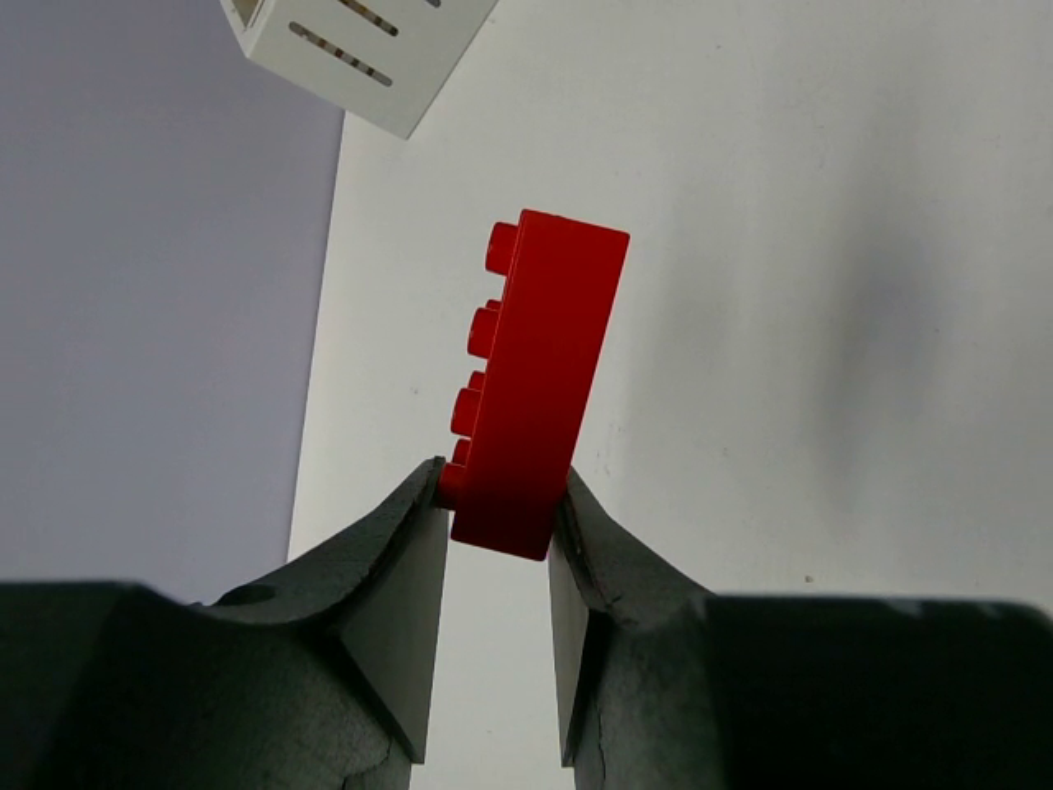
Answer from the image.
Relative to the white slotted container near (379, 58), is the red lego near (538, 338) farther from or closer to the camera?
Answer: closer
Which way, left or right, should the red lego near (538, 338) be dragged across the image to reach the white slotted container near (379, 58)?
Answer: left
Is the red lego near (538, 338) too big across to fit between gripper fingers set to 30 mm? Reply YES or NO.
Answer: NO
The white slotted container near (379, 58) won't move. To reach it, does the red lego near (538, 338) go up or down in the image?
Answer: up
